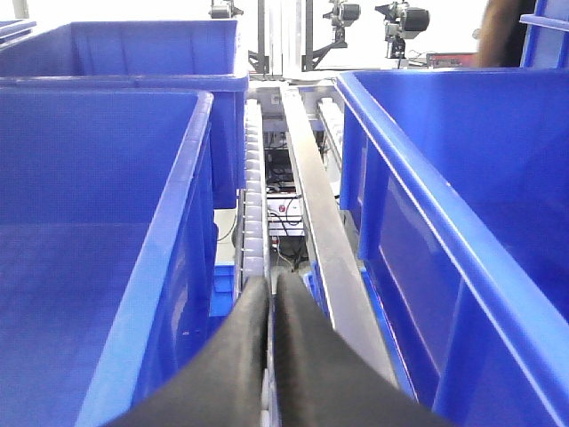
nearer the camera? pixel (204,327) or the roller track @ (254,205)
Pixel (204,327).
